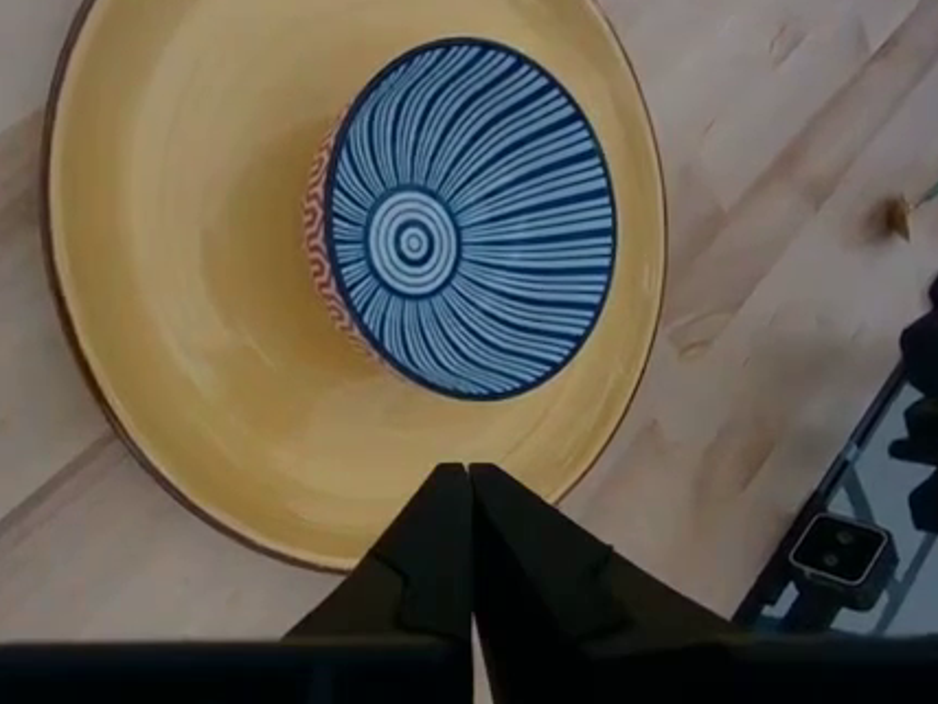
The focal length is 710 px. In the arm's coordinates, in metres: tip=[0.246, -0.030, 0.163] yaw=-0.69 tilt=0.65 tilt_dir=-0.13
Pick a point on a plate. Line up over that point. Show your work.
Plate: pixel (204, 419)
Where the gripper would land: (186, 431)
Gap right in the image ~ 0.007 m
Gap up in the image ~ 0.004 m
Image right, in the arm's axes = (cos(yaw), sin(yaw)) = (cos(-0.69), sin(-0.69)) = (0.771, -0.637)
Image up, in the arm's axes = (-sin(yaw), cos(yaw)) = (0.637, 0.771)
Move = gap right * image right + gap up * image up = 0.007 * (0.771, -0.637) + 0.004 * (0.637, 0.771) = (0.008, -0.001) m
New position = tip + move = (0.246, -0.030) + (0.008, -0.001) = (0.254, -0.031) m
Distance to move = sqrt(0.008**2 + (-0.001)**2) = 0.008 m
Lined up already (within 0.02 m)? 0.008 < 0.02, so yes
